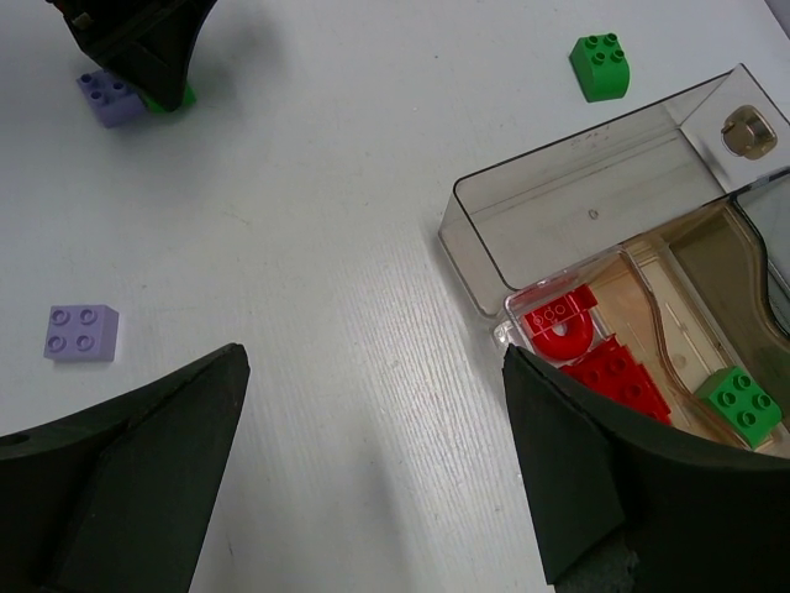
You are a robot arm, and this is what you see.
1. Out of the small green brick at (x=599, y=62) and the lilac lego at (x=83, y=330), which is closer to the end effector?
the lilac lego
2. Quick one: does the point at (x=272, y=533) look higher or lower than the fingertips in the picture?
lower
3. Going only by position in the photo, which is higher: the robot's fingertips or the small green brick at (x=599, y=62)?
the small green brick at (x=599, y=62)
